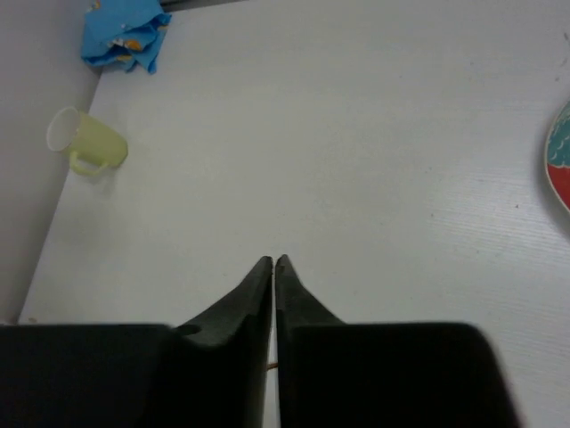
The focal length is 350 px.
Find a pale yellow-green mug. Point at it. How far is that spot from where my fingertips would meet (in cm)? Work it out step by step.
Where the fingertips would meet: pixel (274, 262), depth: about 14.9 cm
Pale yellow-green mug: pixel (76, 134), depth: about 56.7 cm
Ahead = object depth - fingertip depth = 56.7 - 14.9 = 41.8 cm
Right of the fingertips: about -33.7 cm
Down from the fingertips: about -15.3 cm
Total distance = sqrt(ahead^2 + right^2 + down^2) = sqrt(41.8^2 + (-33.7)^2 + (-15.3)^2) = 55.8 cm
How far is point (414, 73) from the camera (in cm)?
46.1
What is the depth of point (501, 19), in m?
0.432
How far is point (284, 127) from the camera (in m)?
0.530
